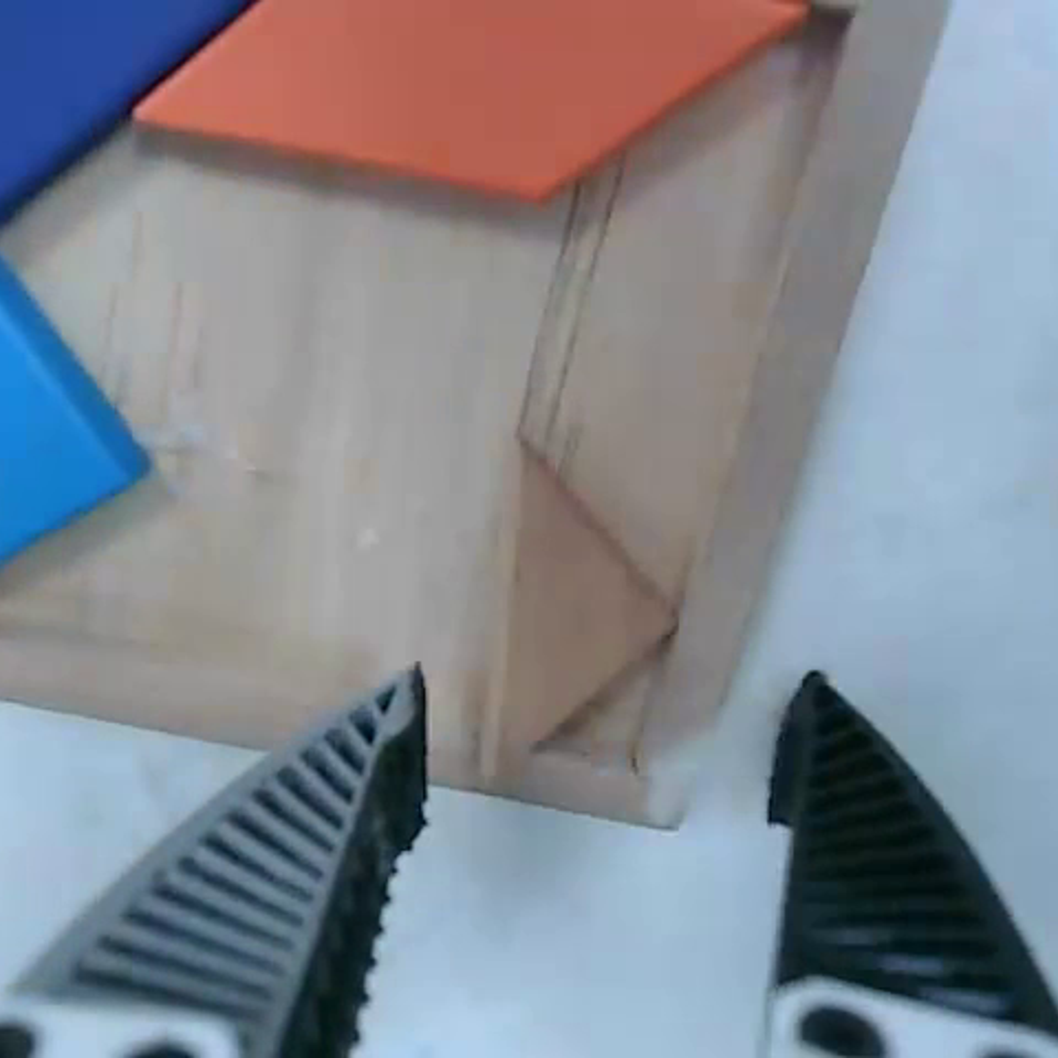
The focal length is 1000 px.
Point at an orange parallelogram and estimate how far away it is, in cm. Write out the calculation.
Pixel: (466, 91)
Edge pixels: (142, 100), (684, 100)
Span in the image = 684 - 142 = 542 px
True span ≈ 6.0 cm
Depth = focal length · true span / span in the image = 1000 · 6.0 / 542 = 11.1 cm
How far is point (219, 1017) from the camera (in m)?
0.080
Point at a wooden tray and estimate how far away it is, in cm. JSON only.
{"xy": [776, 375], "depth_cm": 12.6}
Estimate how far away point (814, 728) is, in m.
0.120
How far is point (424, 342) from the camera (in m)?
0.125
